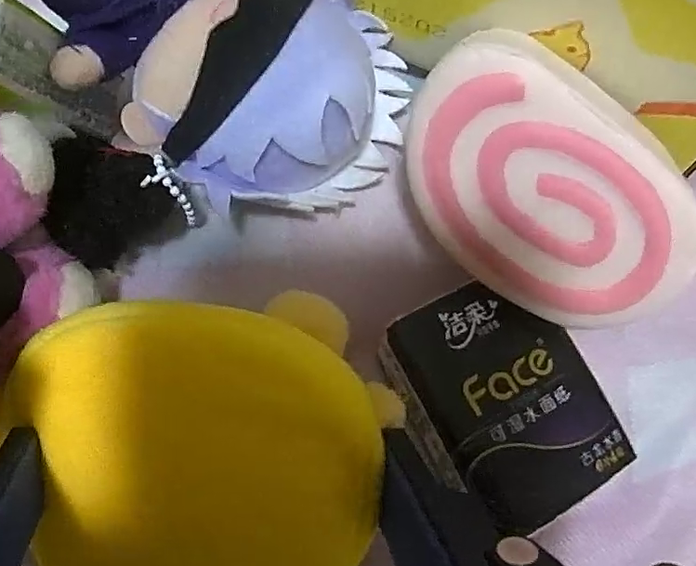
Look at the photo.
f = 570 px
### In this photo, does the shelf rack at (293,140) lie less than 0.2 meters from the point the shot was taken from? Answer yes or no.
Shelf rack not found

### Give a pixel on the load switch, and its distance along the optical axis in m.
Can't see any load switch

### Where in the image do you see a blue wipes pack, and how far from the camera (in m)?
Not visible

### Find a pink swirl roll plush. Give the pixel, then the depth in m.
(555,175), 0.12 meters

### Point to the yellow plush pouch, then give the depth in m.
(201,464), 0.10 meters

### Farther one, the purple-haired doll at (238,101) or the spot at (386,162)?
spot at (386,162)

